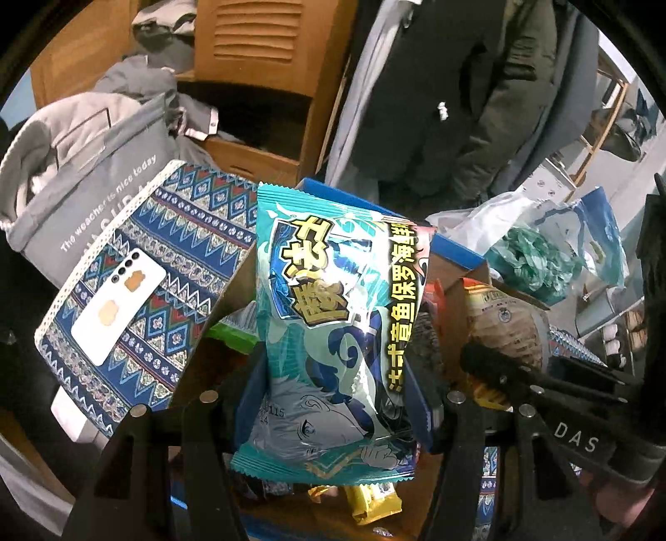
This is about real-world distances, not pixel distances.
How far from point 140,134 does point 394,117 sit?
466 mm

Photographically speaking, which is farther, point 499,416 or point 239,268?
point 239,268

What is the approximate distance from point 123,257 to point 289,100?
2.089 feet

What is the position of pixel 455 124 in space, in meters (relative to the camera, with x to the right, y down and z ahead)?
(0.252, -0.318, 0.404)

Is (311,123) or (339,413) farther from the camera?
(311,123)

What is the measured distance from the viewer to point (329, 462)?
96 mm

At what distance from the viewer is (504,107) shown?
307 mm

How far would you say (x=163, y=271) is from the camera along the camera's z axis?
0.931 feet

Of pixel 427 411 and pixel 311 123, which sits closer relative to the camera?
pixel 427 411

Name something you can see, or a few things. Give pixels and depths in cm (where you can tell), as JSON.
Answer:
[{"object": "white phone", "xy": [117, 308], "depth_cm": 23.8}, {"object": "cardboard box", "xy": [454, 250], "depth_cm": 26.1}, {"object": "grey bag", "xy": [92, 187]}, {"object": "yellow snack bag", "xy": [504, 329], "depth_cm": 11.7}, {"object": "teal snack bag", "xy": [339, 329], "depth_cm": 10.8}, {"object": "wooden cabinet", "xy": [254, 54]}]

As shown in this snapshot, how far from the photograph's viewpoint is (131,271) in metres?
0.266

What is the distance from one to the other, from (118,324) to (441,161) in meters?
0.627

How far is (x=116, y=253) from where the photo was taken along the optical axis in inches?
10.55

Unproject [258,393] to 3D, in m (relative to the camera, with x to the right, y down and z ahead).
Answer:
(-0.029, 0.044, 0.091)

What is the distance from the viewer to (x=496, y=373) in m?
0.107

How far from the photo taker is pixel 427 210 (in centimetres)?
55.1

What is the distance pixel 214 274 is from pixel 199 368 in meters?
0.175

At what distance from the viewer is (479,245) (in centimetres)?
45.4
